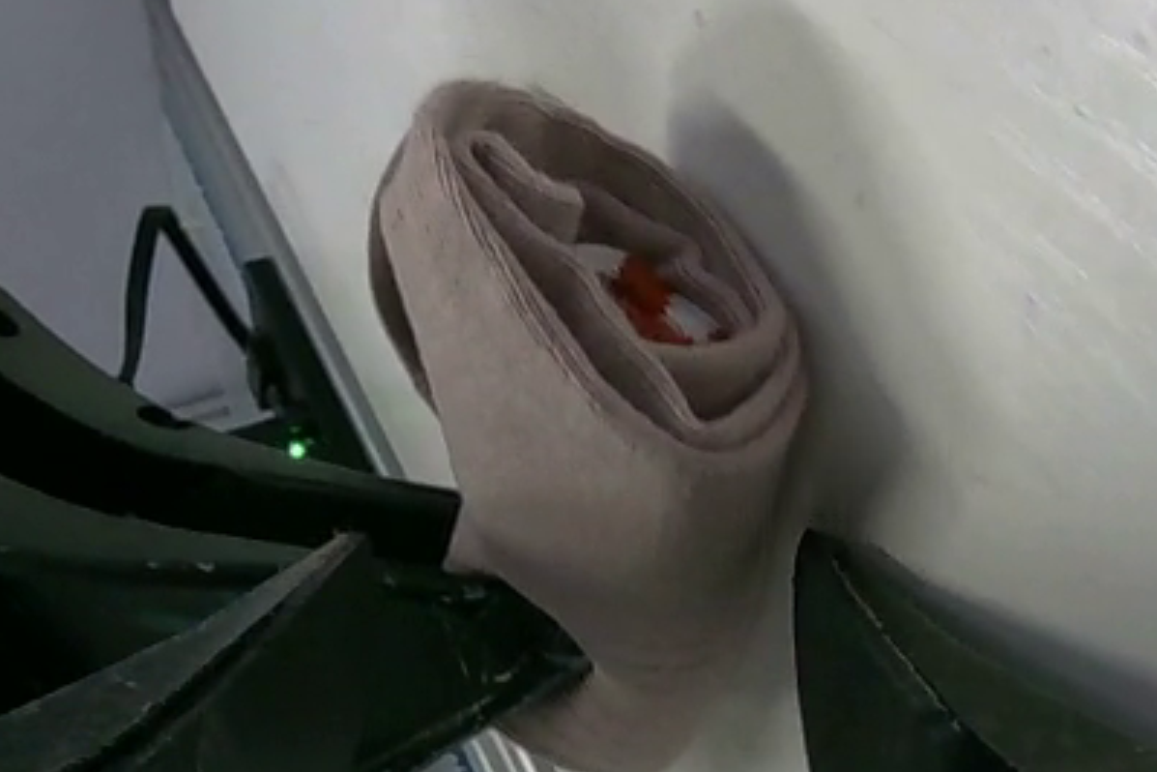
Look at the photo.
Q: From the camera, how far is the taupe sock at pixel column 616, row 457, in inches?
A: 4.9 in
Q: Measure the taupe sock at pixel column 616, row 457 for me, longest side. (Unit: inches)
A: 3.6 in
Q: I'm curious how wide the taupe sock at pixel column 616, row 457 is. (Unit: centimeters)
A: 4.5 cm
